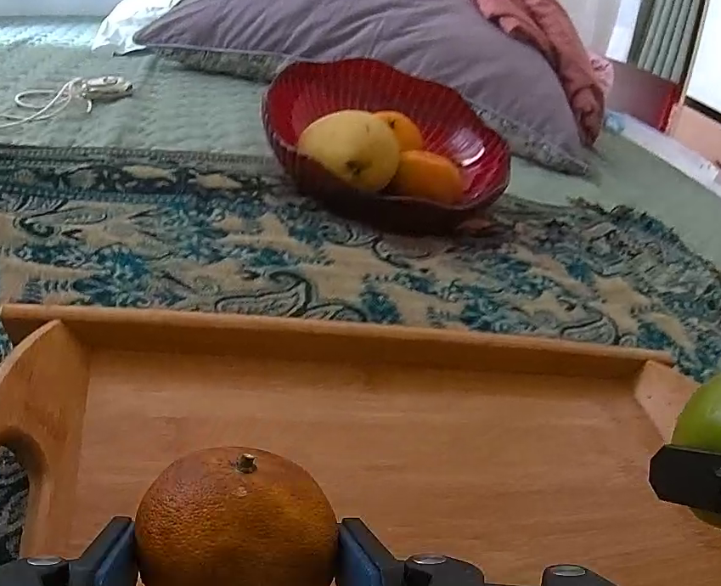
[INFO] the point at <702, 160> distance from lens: 133.9 cm
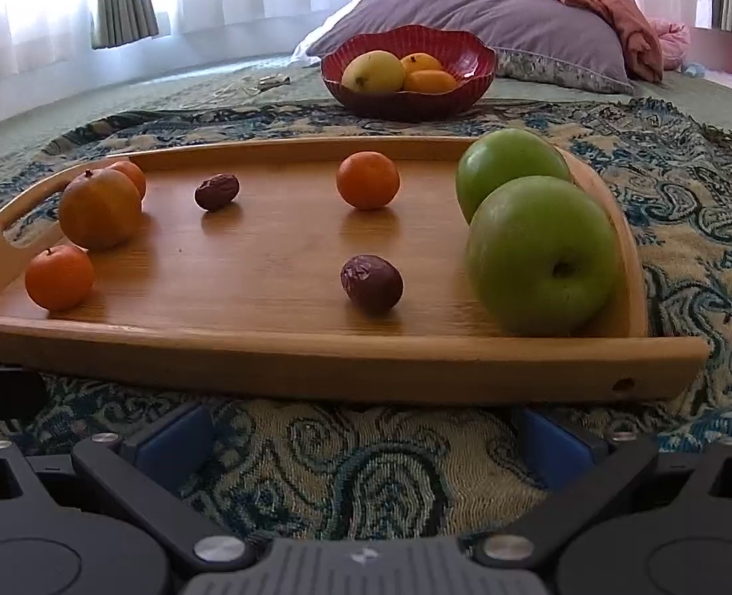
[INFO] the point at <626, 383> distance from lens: 14.4 cm
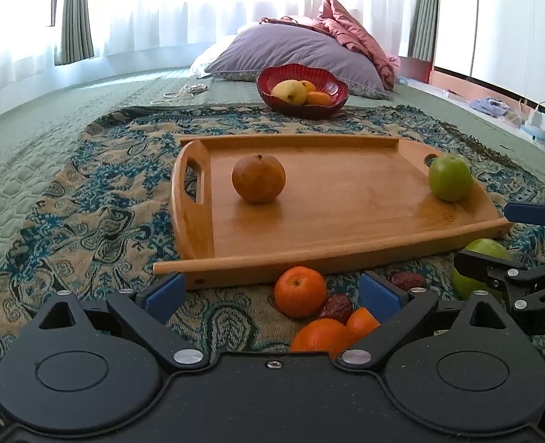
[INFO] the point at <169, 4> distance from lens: 119.1 cm
